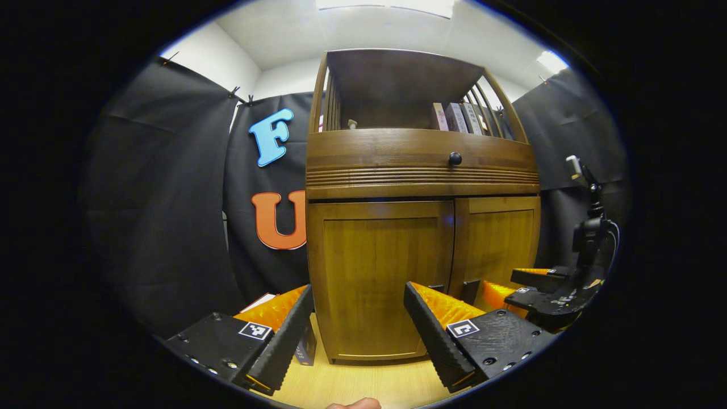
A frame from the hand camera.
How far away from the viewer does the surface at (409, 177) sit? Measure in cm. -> About 30.9 cm
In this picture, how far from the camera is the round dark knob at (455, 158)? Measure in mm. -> About 302 mm
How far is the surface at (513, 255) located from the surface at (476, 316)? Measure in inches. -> About 13.8 in
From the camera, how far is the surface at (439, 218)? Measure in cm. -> About 30.9 cm
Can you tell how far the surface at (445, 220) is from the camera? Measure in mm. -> About 308 mm
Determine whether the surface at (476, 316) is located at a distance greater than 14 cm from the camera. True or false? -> False
